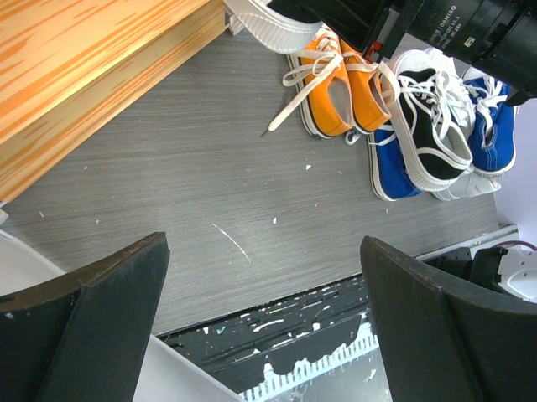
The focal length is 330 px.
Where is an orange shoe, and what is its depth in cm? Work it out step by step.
Pixel: (317, 73)
Edge pixels: (283, 76), (349, 85)
Span in the image = √((349 − 283)² + (85 − 76)²) = 67 px
True span ≈ 10.5 cm
Distance = focal length × true span ÷ span in the image = 330 × 10.5 ÷ 67 = 51.7 cm
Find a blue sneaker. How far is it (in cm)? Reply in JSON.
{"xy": [491, 141], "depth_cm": 53.7}
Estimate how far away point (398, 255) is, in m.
0.116
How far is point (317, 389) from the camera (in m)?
0.503
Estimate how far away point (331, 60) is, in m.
0.475
